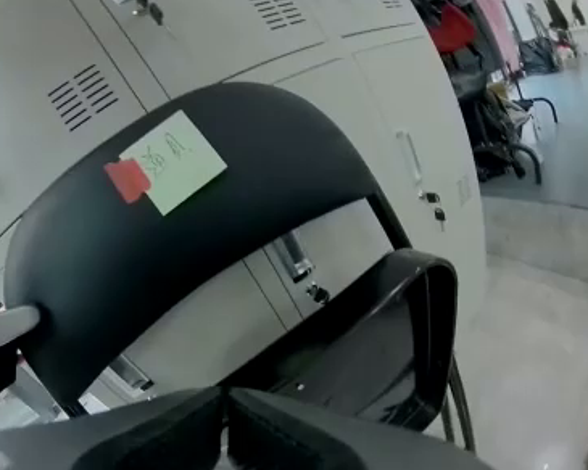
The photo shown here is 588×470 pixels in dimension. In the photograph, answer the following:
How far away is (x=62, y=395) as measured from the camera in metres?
0.152

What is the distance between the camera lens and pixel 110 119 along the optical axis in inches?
8.13

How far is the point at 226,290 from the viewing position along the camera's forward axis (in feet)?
0.969

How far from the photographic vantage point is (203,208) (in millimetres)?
214

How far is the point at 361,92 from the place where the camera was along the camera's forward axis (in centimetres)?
37.0

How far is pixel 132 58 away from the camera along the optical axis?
0.210 m

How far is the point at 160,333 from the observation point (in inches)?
10.09

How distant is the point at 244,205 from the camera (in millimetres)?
229

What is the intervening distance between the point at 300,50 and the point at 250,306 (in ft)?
1.192

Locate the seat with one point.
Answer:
[398,333]

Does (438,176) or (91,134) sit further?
(438,176)

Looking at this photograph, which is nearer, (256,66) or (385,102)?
(256,66)

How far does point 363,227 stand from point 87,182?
0.374 metres

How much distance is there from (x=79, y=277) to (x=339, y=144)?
302 mm

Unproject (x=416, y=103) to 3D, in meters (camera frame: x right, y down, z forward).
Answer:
(0.239, -0.248, 0.440)

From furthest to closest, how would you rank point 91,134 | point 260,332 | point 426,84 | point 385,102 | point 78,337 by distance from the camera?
point 426,84 → point 385,102 → point 260,332 → point 91,134 → point 78,337

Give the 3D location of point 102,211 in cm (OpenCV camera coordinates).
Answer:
(-16.9, -2.7, 17.5)

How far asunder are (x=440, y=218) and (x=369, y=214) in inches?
6.72
